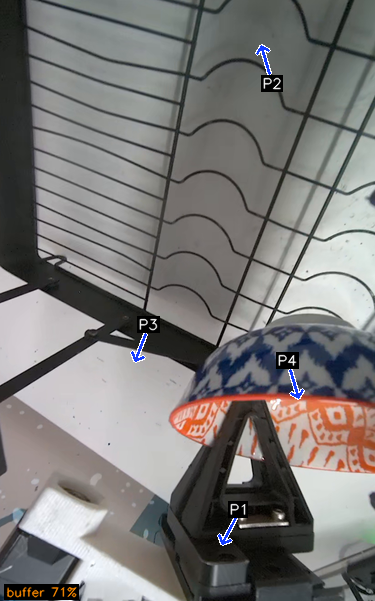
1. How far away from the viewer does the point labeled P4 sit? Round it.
3 in.
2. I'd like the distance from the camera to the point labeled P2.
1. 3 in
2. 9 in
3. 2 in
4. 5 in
2.
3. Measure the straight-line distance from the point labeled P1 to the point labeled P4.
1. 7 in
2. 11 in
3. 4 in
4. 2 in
3.
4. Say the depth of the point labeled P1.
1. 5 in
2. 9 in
1.
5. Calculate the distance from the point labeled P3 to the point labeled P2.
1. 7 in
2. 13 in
2.
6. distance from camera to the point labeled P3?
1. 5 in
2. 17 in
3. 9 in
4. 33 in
2.
